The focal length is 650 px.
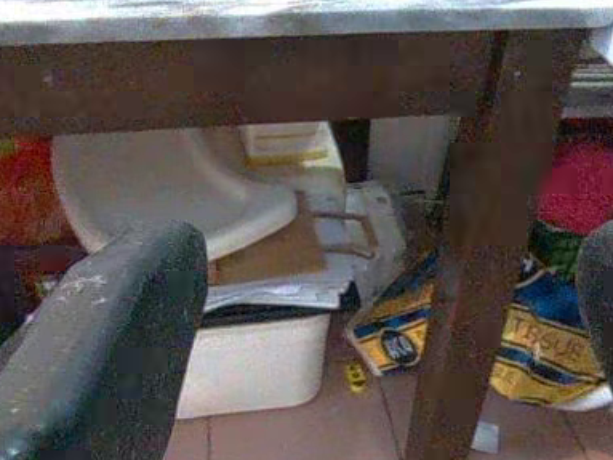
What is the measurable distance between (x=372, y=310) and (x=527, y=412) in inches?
12.01

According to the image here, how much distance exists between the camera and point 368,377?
3.537 ft

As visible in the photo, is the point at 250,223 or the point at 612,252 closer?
the point at 612,252

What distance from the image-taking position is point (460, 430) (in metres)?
0.79

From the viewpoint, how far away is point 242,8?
415 mm

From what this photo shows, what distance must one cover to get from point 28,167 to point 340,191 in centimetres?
47.3

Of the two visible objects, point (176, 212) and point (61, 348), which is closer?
point (61, 348)

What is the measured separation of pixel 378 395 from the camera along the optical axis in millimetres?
1056

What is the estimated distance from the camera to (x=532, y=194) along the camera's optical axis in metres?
0.57

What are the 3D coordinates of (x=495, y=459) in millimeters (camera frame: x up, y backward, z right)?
(-343, -957, 282)

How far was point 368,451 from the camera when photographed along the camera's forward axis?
0.97 m

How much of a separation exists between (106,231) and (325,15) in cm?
58.2

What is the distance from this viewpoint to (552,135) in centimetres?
53.1

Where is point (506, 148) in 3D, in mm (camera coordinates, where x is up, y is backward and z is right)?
(68, -532, 167)

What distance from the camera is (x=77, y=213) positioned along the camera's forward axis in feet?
3.06

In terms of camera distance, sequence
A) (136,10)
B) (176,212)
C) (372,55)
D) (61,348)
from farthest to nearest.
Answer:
(176,212), (372,55), (136,10), (61,348)

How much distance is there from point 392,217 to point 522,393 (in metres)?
0.33

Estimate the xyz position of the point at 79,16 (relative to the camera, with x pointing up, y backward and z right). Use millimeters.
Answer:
(130, -402, -139)

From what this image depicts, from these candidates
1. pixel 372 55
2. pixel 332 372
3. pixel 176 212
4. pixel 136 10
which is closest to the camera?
pixel 136 10

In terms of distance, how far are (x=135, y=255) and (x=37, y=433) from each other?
29 millimetres

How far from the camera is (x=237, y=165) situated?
103.6cm

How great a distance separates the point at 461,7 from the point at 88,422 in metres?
0.42

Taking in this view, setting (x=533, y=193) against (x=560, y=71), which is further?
(x=533, y=193)
